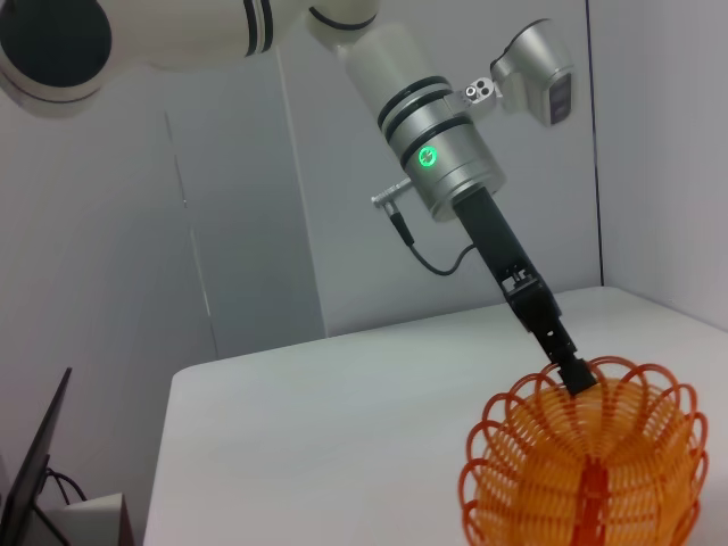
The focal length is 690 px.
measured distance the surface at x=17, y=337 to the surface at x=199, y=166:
0.45 meters
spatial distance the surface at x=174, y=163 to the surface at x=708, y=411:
0.95 meters
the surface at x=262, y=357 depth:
0.88 meters
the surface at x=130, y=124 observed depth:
1.20 meters
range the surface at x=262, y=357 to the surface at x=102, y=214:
0.53 meters
